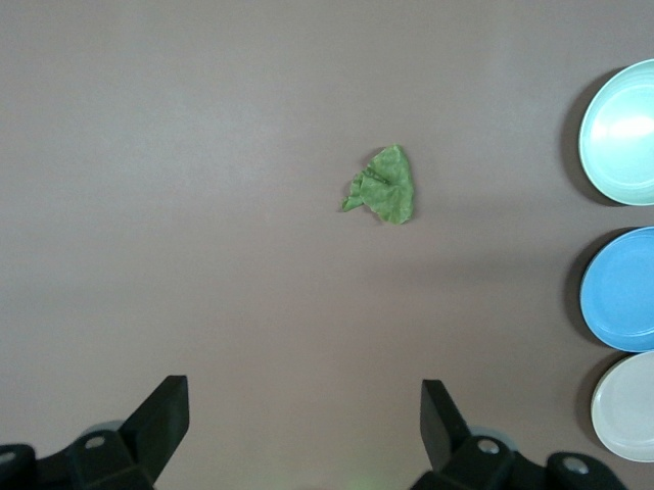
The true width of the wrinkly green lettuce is 83 mm.
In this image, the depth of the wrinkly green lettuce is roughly 574 mm.
